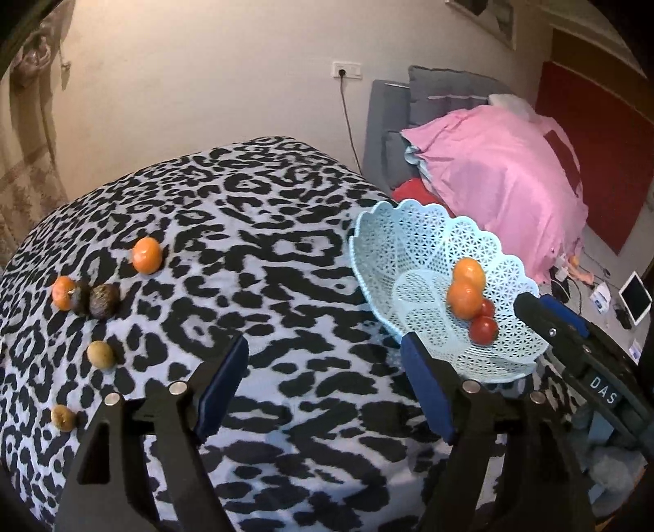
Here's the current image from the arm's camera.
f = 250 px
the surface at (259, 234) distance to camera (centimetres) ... 28.9
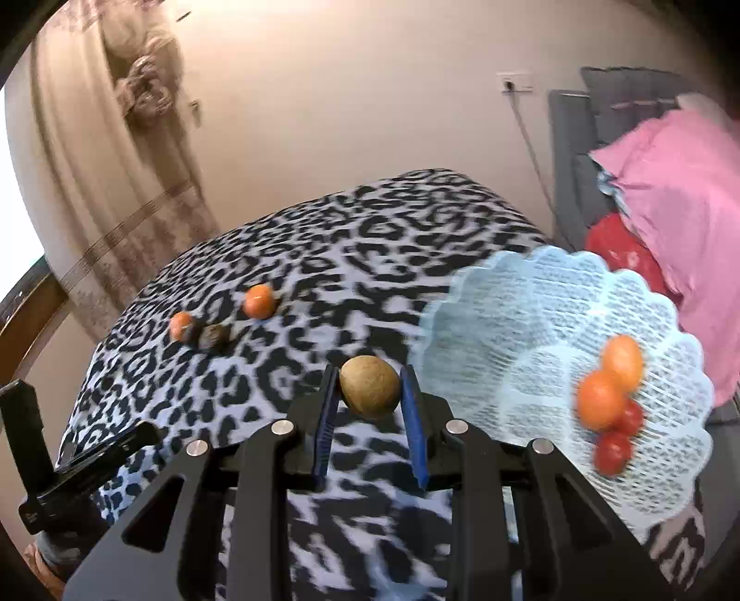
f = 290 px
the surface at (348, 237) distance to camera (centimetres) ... 39.7
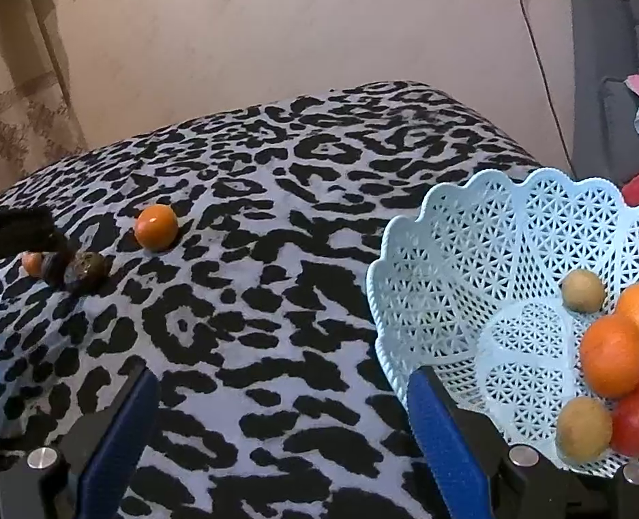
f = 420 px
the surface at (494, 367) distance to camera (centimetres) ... 19.6
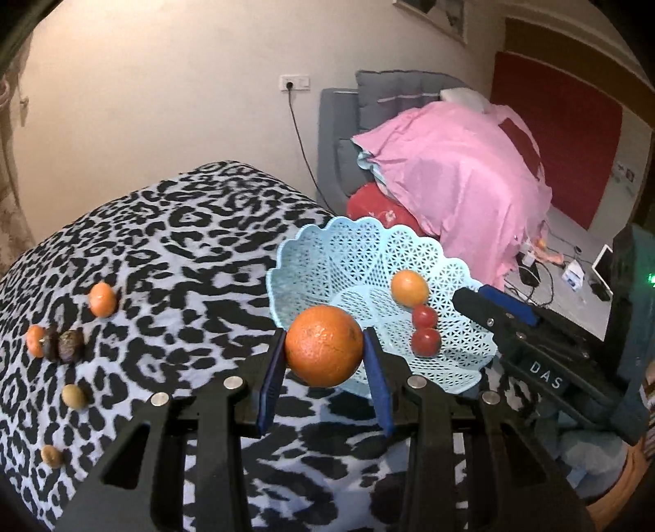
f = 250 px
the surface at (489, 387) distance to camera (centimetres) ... 18.9
